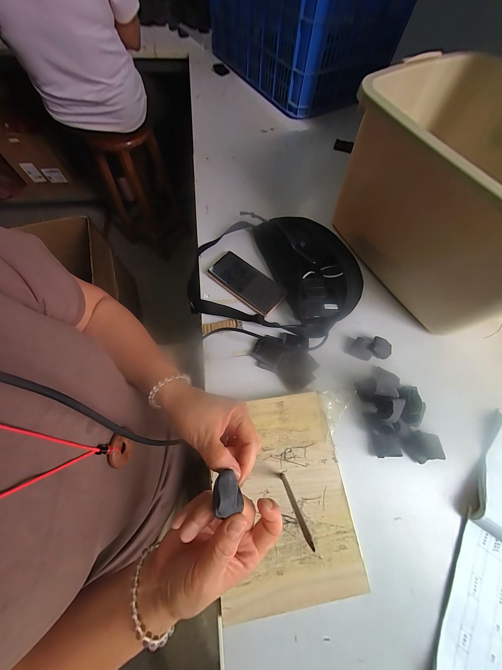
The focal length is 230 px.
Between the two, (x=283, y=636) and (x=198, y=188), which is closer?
(x=283, y=636)

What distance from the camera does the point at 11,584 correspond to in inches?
5.54

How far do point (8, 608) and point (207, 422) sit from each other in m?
0.161

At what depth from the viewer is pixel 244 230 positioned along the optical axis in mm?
535

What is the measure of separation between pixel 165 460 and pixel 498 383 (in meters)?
0.589

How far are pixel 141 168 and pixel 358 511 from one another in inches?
62.86

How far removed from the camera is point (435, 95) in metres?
0.435

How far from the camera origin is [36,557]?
5.98 inches

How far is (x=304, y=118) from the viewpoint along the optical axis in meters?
0.776

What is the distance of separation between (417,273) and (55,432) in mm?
544

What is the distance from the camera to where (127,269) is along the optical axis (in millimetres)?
1261

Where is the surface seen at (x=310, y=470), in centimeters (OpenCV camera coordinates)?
(8.8, 19.9, 33.1)

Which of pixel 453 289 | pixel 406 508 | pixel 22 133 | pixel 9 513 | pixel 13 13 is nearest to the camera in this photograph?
pixel 9 513

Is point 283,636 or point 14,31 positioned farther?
point 14,31

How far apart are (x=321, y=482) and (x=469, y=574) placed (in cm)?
22.3

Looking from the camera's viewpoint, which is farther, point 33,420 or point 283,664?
point 283,664

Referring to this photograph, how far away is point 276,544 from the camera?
11.65 inches

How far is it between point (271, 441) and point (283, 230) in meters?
0.409

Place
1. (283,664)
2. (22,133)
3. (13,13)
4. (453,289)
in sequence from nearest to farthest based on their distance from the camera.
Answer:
1. (283,664)
2. (453,289)
3. (13,13)
4. (22,133)

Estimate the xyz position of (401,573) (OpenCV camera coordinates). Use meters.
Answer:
(0.203, 0.321, 0.305)

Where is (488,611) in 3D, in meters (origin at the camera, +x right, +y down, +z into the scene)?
(0.307, 0.356, 0.292)

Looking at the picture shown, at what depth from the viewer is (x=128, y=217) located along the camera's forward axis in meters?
1.400

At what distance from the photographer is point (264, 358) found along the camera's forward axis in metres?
0.407
